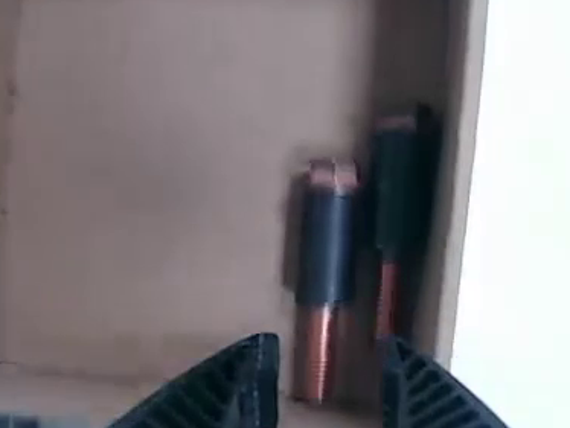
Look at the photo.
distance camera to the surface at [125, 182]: 9 inches
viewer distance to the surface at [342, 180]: 8 inches
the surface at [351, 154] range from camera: 9 inches
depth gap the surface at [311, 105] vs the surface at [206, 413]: 4 inches
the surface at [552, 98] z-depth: 8 inches
